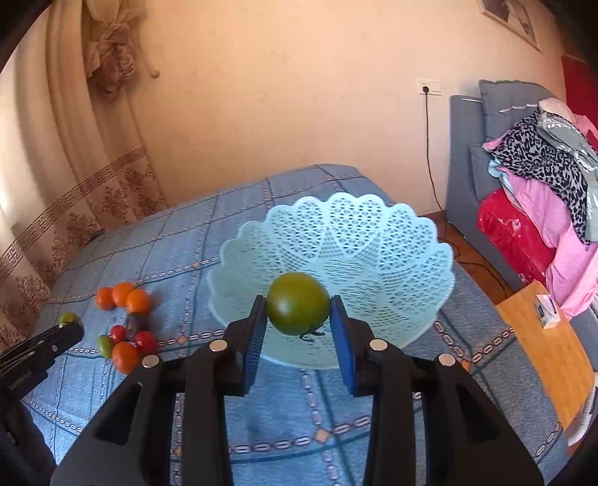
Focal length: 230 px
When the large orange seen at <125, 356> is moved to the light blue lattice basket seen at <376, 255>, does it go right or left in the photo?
Right.
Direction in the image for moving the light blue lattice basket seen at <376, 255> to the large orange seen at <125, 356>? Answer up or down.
Down.
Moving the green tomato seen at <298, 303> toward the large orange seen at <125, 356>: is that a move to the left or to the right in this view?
Left.
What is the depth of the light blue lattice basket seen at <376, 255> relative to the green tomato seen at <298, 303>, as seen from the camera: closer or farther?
Farther.
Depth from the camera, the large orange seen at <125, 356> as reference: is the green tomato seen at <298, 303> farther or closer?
Closer.
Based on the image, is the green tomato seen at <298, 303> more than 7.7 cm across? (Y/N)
N.
